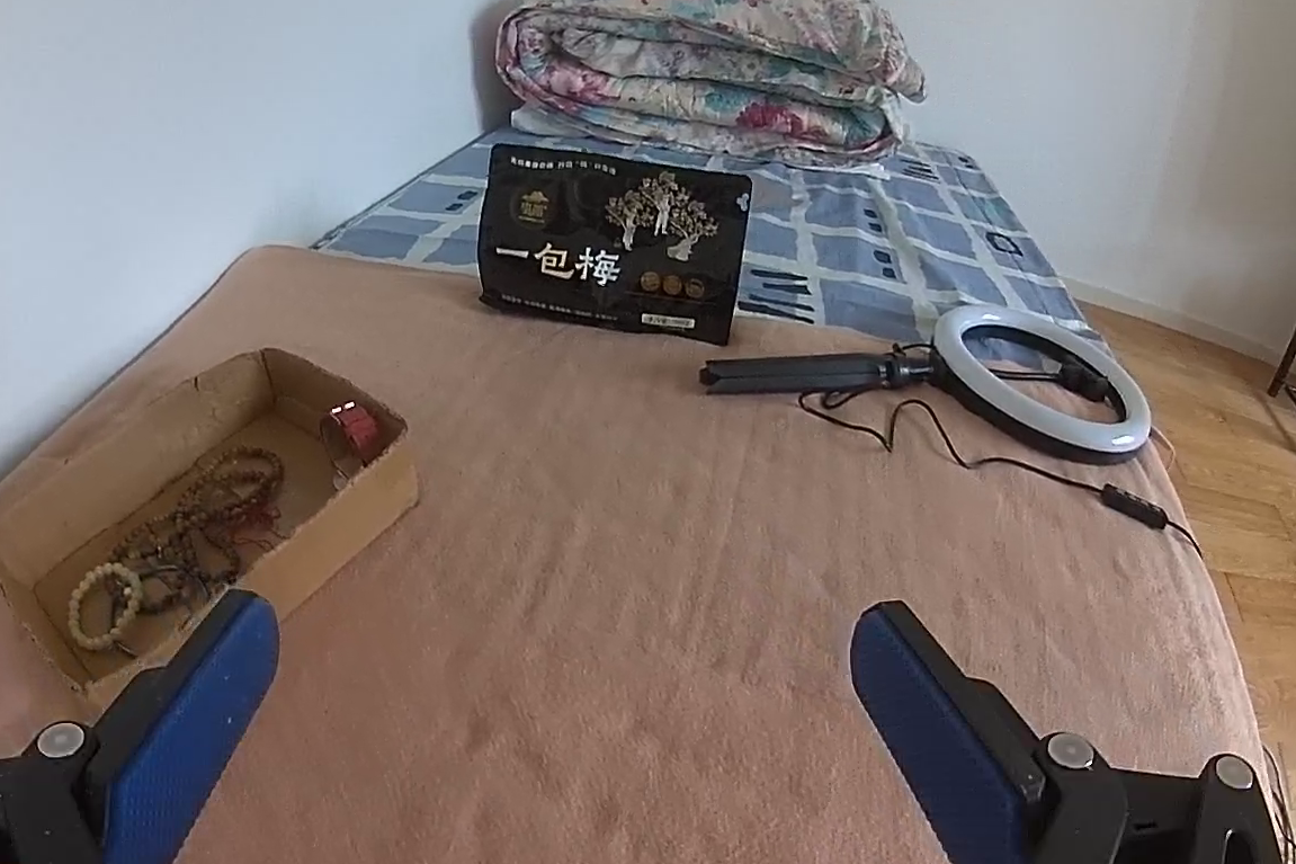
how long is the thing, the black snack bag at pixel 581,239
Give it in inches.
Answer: 9.2 inches
